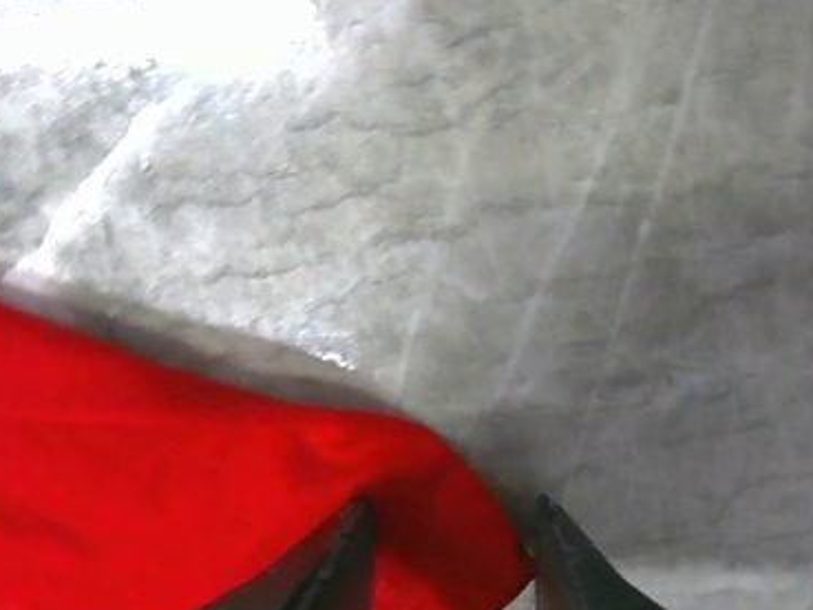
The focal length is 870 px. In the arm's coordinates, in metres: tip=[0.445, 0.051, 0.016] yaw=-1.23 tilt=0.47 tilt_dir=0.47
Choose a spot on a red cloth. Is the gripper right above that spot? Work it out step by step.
Red cloth: at (1, 498)
Going straight down, the gripper lands at: (450, 523)
Offset right in the image ≈ -0.080 m
Offset up in the image ≈ 0.003 m
Image right, in the arm's axes = (cos(yaw), sin(yaw)) = (cos(-1.23), sin(-1.23)) = (0.334, -0.942)
Image up, in the arm's axes = (-sin(yaw), cos(yaw)) = (0.942, 0.334)
Move = offset right · image right + offset up · image up = -0.080 · (0.334, -0.942) + 0.003 · (0.942, 0.334) = (-0.024, 0.076) m
Goal = tip + move = (0.445, 0.051) + (-0.024, 0.076) = (0.421, 0.127) m
Distance to move = √((-0.024)² + 0.076²) = 0.080 m
Lined up (within 0.02 m)? 0.080 ≥ 0.02, so no
